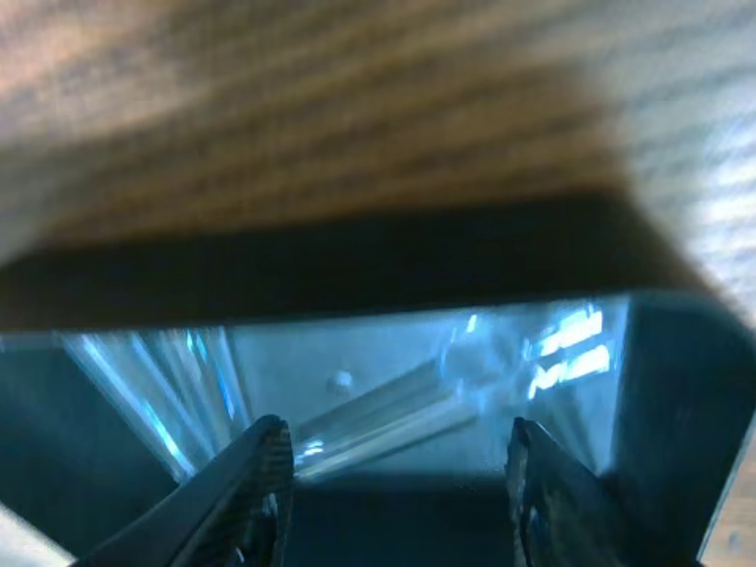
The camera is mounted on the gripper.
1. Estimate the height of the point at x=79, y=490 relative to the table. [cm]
2.9 cm
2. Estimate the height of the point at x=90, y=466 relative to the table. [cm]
2.2 cm
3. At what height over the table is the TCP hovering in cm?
4.5 cm
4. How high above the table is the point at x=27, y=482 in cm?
3.6 cm
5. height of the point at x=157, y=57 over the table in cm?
0.0 cm
